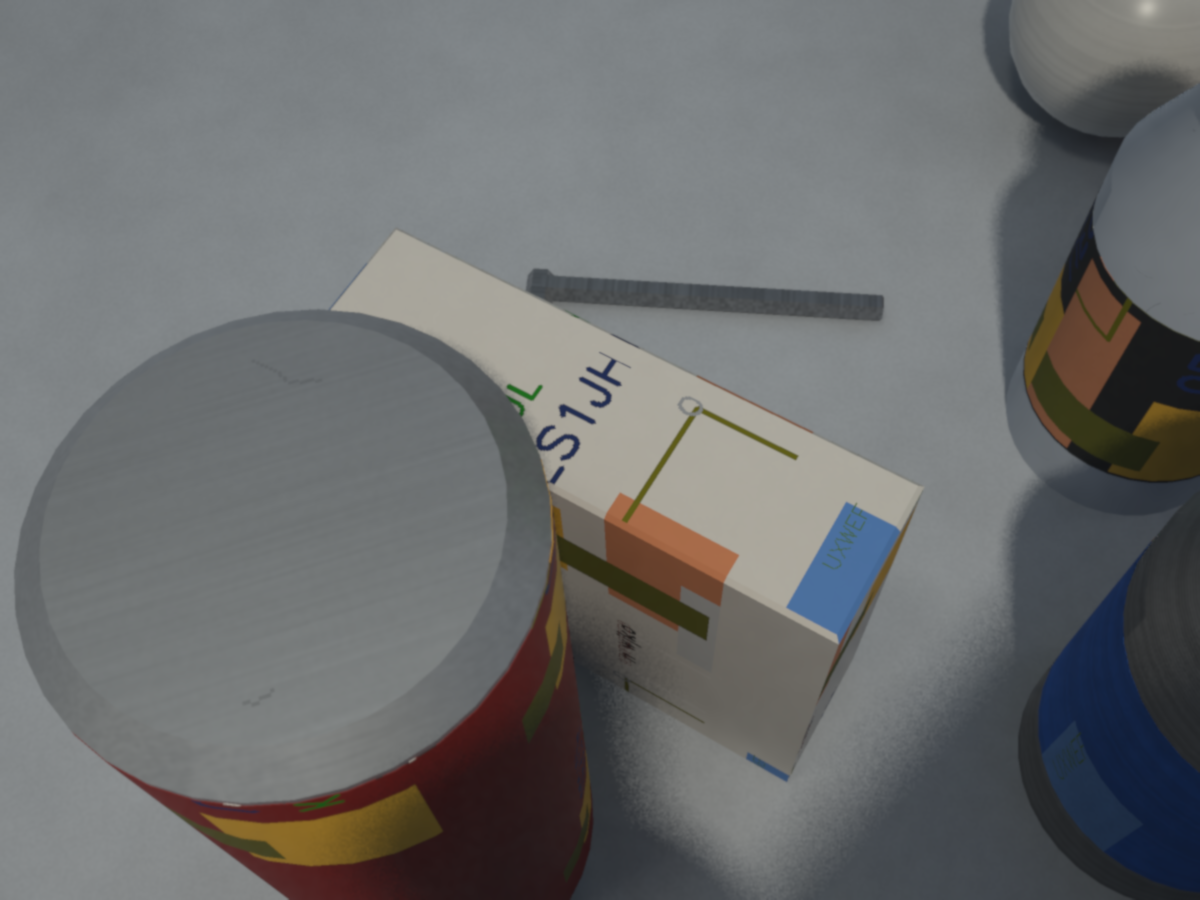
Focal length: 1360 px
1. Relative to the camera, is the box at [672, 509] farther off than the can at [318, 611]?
Yes.
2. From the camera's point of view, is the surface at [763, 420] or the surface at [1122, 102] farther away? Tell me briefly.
My answer is the surface at [1122, 102].
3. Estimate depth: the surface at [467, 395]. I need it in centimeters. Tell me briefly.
Around 13.6 centimeters.
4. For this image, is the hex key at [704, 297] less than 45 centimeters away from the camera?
Yes.
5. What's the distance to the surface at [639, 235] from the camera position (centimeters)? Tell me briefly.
Roughly 31.0 centimeters from the viewpoint.
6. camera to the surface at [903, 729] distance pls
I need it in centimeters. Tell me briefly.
25.5 centimeters, roughly.
